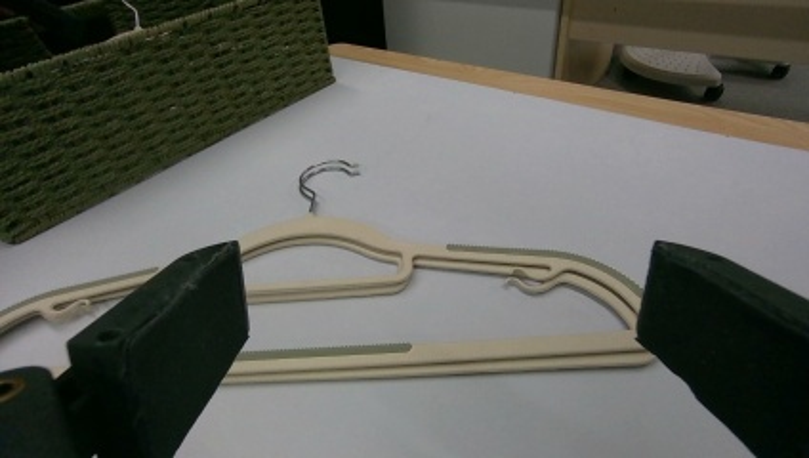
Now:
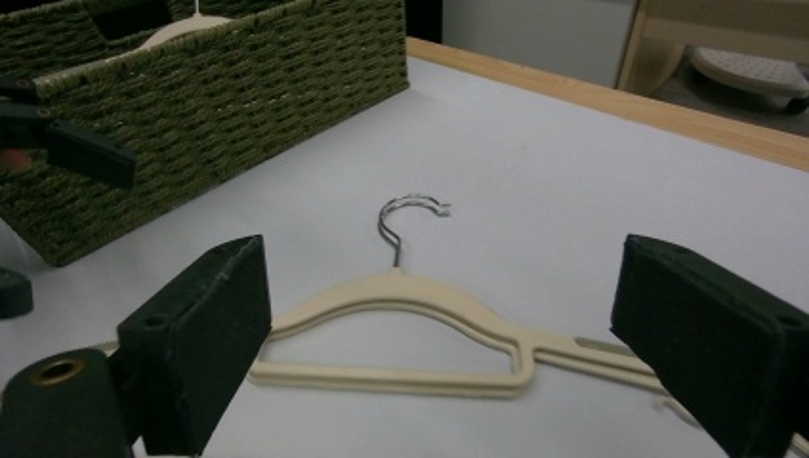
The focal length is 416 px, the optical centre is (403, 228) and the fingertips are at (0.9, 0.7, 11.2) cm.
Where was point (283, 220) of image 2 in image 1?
[220, 192]
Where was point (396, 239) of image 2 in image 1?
[312, 193]
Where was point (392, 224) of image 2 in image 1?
[310, 184]
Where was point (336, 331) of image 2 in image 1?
[259, 263]
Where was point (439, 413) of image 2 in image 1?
[336, 308]
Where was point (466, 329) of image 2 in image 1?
[363, 250]
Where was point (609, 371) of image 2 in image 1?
[472, 266]
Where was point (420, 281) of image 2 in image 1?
[327, 220]
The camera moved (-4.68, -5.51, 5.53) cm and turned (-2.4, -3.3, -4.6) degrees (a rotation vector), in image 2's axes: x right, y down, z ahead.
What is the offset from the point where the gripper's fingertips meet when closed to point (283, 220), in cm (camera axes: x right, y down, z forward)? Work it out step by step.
Same point in image 1: (220, 192)
Lens distortion: small
Without the rotation = (220, 192) rotated by (2.4, 3.3, 4.6) degrees = (251, 162)
Parallax in y = 162 − 220 = -58 px
Pixels from centre = 162 − 228 = -66 px
Depth = (focal length × move down − pixels from centre × move ahead) / parallax = (416 × (-5.51) − (-66) × 5.53) / (-58) = (-2292.16 − (-364.98)) / (-58) = -1927.18 / (-58) = 33.2 cm
Right of the camera = (x − centre x) × depth / focal length = (283 − 403) × 33.2 / 416 = -9.6 cm
Down from the camera = (y − centre y) × depth / focal length = (220 − 228) × 33.2 / 416 = -0.6 cm
Offset = (right, down, depth) − fingertips = (-9.6, -0.6, 33.2) − (0.9, 0.7, 11.2) = (-10.5, -1.3, 22.0) cm
Would the fingertips close on that exact spot? no
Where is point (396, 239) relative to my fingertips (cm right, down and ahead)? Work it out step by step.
Same point in image 1: (312, 193)
Lens distortion: small
Without the rotation = (312, 193) rotated by (2.4, 3.3, 4.6) degrees = (340, 170)
Parallax in y = 170 − 239 = -69 px
Pixels from centre = 170 − 228 = -58 px
Depth = (focal length × move down − pixels from centre × move ahead) / parallax = (416 × (-5.51) − (-58) × 5.53) / (-69) = (-2292.16 − (-320.74)) / (-69) = -1971.42 / (-69) = 28.6 cm
Right of the camera = (x − centre x) × depth / focal length = (396 − 403) × 28.6 / 416 = -0.5 cm
Down from the camera = (y − centre y) × depth / focal length = (239 − 228) × 28.6 / 416 = 0.8 cm
Offset = (right, down, depth) − fingertips = (-0.5, 0.8, 28.6) − (0.9, 0.7, 11.2) = (-1.4, 0.1, 17.4) cm
Would the fingertips close on that exact spot? no
